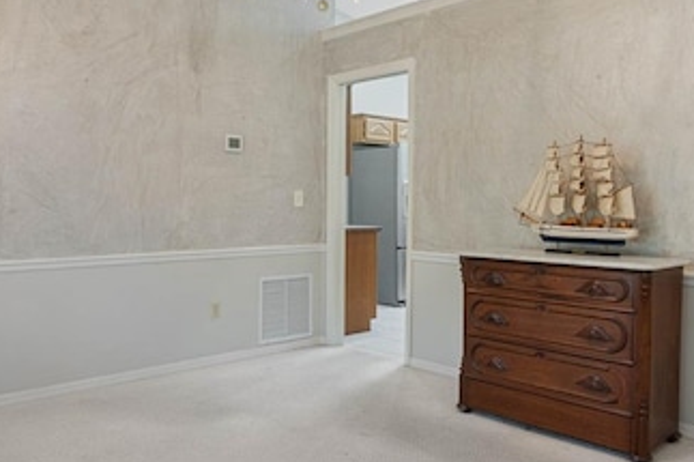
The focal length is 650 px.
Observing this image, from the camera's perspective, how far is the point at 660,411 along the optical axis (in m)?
3.08

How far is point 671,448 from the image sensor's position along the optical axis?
313 cm

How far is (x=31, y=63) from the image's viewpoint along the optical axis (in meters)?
3.86

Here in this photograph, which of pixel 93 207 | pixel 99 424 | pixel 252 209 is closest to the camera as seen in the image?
pixel 99 424

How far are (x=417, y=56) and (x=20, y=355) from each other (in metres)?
3.21

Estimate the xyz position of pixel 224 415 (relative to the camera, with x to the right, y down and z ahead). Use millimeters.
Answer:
(-675, 1022, 3633)

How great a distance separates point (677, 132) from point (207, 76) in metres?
3.04

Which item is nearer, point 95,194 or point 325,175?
point 95,194

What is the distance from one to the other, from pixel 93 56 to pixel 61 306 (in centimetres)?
156

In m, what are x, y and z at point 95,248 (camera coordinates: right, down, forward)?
(-1.59, 0.11, 4.18)

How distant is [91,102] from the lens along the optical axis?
4.10 metres

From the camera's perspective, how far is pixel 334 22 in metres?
5.64

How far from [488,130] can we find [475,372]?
1.55 metres

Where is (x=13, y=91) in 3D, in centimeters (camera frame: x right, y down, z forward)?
(-192, -81, 381)

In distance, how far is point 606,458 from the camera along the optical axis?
3001 millimetres

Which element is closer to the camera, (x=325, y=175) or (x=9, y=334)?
(x=9, y=334)

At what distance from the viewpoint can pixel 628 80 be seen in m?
3.46

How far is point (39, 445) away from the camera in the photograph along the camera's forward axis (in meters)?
3.22

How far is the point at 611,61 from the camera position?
3532 millimetres

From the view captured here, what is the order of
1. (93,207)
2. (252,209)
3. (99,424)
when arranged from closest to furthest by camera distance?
(99,424), (93,207), (252,209)

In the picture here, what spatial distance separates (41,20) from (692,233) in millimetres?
3822

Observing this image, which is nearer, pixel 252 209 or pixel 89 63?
pixel 89 63

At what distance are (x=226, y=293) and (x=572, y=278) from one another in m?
2.56
